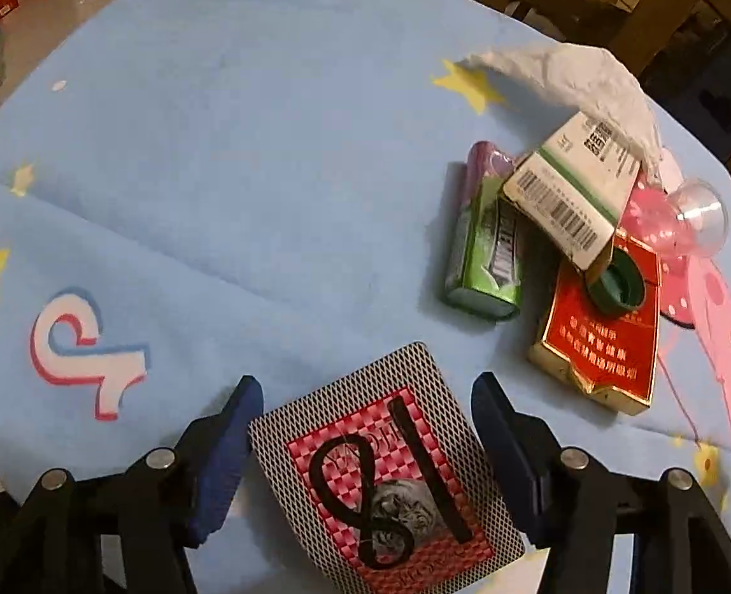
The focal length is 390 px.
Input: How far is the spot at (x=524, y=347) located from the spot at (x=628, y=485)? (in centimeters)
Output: I'd say 9.0 cm.
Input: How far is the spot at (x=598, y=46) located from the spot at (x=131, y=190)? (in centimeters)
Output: I'd say 100.2 cm.
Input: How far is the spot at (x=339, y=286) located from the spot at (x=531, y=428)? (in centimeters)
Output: I'd say 8.6 cm.
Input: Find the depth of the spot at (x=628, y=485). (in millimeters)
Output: The depth is 66 mm.
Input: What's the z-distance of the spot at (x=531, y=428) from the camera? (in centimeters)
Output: I'd say 8.6 cm.
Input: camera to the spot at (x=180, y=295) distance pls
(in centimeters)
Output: It's about 13.1 cm away.
